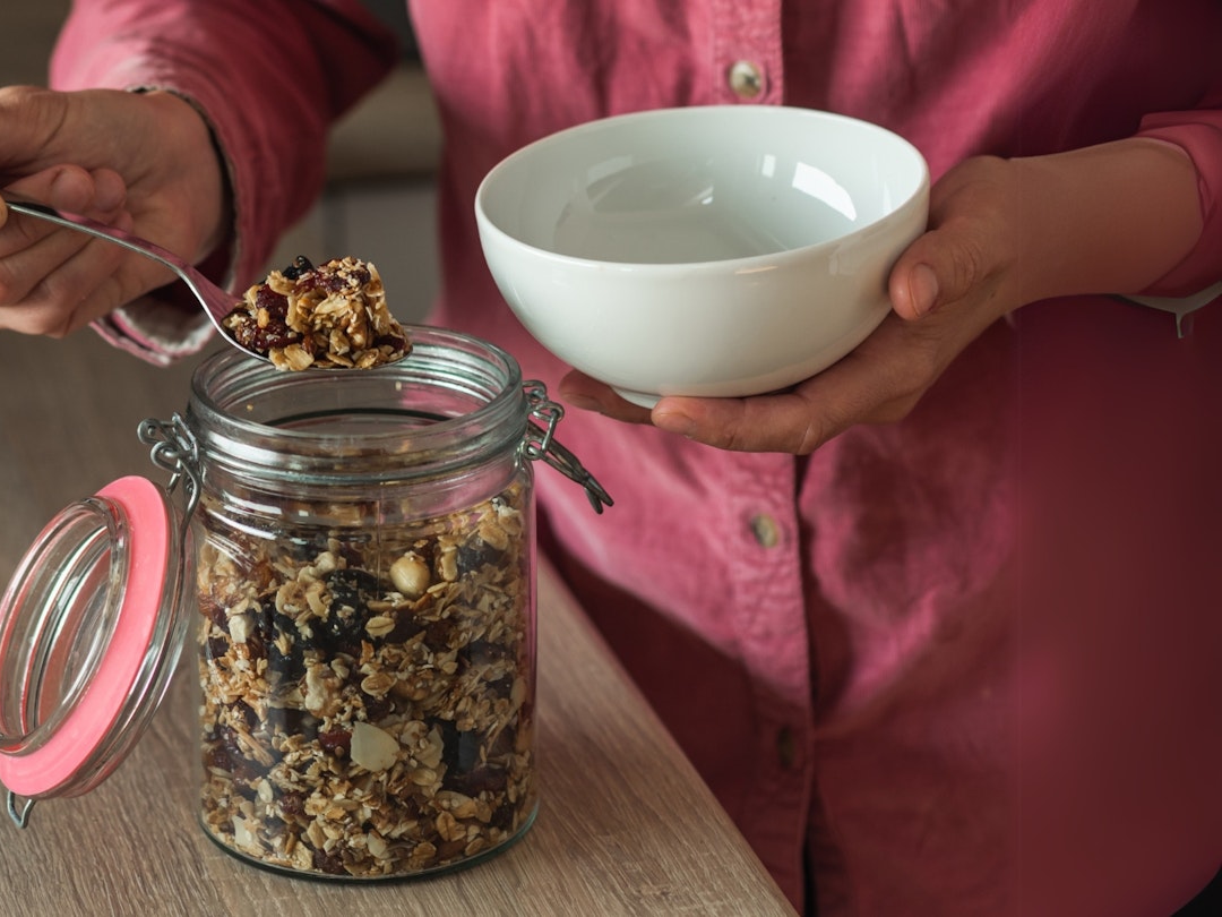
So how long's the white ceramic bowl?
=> around 135 millimeters
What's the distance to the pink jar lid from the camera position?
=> around 649 millimeters
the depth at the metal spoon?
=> around 673 millimeters
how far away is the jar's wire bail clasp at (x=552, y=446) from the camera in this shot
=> around 661 millimeters
